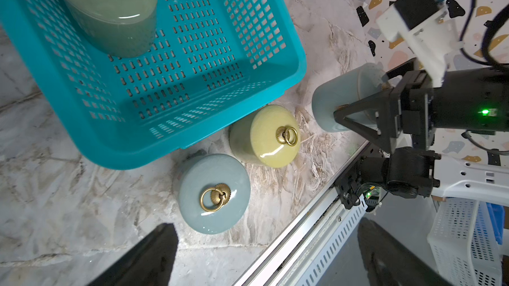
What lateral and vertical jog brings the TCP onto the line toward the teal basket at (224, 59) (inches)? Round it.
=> 3 in to the left / 1 in up
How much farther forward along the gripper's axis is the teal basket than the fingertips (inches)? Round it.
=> 10 in
